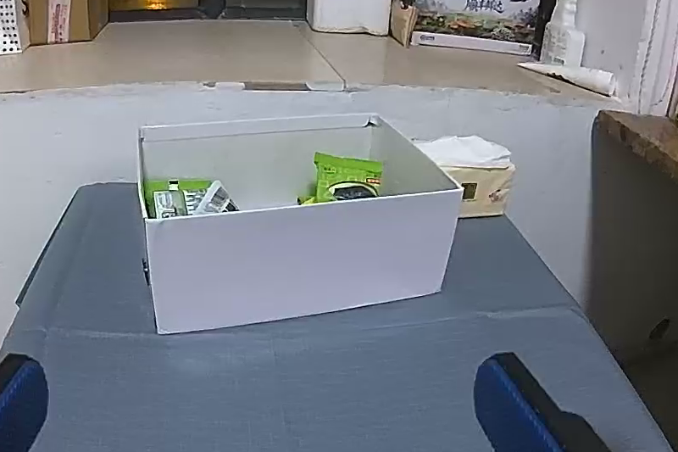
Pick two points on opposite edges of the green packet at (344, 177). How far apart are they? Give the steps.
Physical size ≈ 7.5 cm
Edge pixels: (316, 178), (382, 176)
Size in the image = sqrt((382 - 316)^2 + (178 - 176)^2) = 66 px
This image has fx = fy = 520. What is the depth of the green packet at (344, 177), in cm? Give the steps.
Depth = focal length * physical size / size in the image = 520 * 7.5 / 66 = 59.1 cm
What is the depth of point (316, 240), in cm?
43.0
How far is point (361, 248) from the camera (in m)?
0.448
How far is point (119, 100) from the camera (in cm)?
67.4
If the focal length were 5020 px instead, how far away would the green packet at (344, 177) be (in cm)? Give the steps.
Depth = focal length * physical size / size in the image = 5020 * 7.5 / 66 = 570.5 cm
